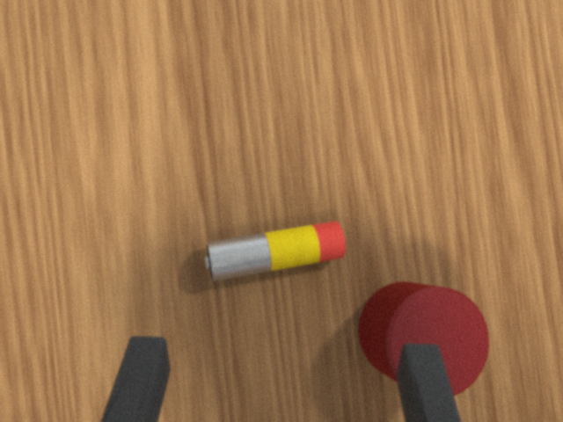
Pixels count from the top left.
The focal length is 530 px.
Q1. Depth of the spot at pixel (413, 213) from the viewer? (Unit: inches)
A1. 8.5 in.

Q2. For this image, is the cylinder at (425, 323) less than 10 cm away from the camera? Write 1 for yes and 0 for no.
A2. 0

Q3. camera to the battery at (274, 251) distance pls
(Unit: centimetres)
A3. 19.0 cm.

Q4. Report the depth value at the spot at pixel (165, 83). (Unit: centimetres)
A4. 20.1 cm.

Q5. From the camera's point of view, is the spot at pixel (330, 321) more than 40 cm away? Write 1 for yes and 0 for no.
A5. 0

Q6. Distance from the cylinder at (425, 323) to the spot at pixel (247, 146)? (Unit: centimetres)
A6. 9.2 cm.

